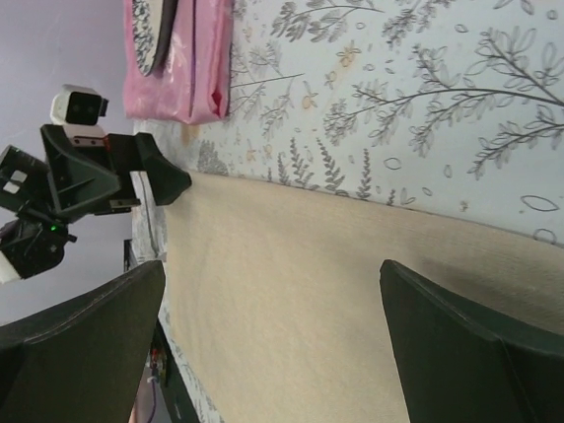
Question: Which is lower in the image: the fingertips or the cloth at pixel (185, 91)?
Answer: the fingertips

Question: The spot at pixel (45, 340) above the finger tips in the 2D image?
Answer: no

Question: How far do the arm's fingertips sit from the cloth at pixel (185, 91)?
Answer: 35.0 cm

